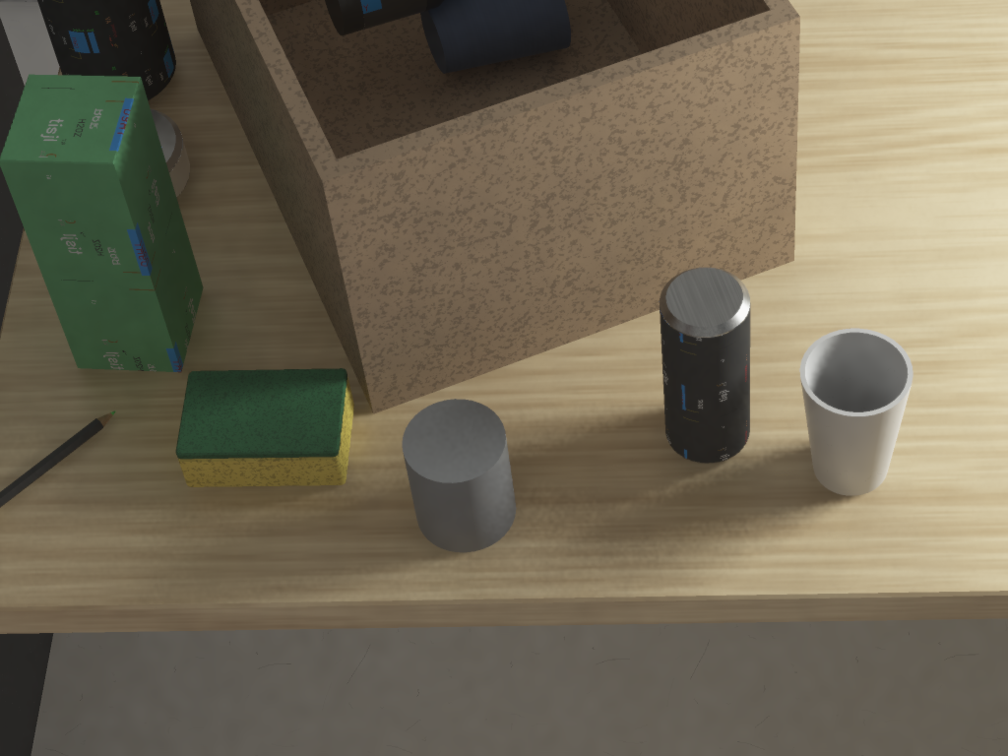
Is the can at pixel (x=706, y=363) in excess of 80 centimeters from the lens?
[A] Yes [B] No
A
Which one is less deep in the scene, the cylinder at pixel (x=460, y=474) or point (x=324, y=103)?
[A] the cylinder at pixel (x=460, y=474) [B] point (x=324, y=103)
A
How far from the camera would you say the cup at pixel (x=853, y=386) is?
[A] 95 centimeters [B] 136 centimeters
B
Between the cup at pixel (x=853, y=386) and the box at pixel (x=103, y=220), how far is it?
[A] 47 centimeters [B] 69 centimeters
A
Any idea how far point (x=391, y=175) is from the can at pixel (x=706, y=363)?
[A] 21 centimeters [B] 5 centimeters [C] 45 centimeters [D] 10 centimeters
A
